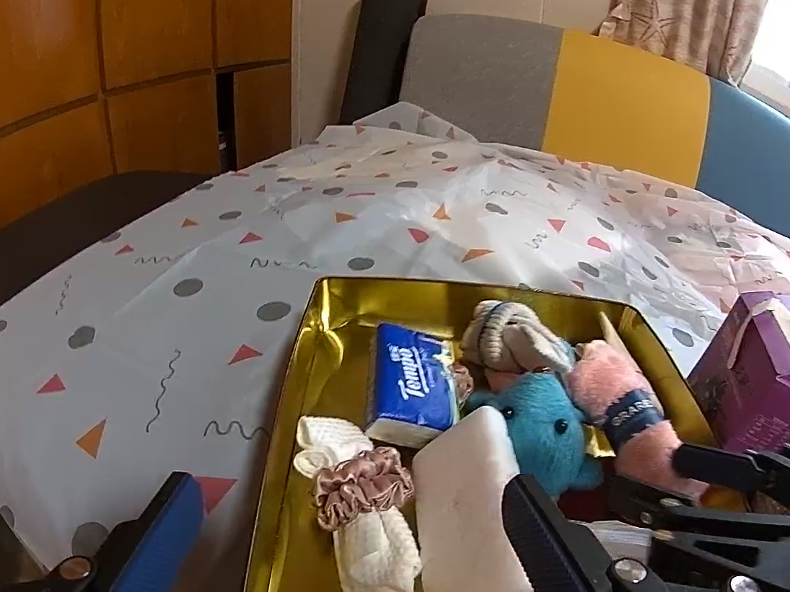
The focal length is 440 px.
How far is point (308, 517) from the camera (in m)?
0.236
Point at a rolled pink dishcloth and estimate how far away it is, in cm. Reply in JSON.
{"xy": [621, 406], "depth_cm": 22.4}
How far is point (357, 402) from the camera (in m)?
0.308
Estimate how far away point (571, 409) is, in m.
0.220
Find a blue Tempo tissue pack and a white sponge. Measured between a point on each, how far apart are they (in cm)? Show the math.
Blue Tempo tissue pack: pixel (413, 384), depth ~ 25.3 cm
White sponge: pixel (463, 529), depth ~ 18.4 cm
Gap in the image plane ~ 6.3 cm
Depth gap = 25.3 - 18.4 = 6.9 cm
Straight-line distance = sqrt(gap in the image plane**2 + depth gap**2) = sqrt(6.3**2 + 6.9**2) = 9.3 cm
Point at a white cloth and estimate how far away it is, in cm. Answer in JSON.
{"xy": [377, 562], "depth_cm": 19.4}
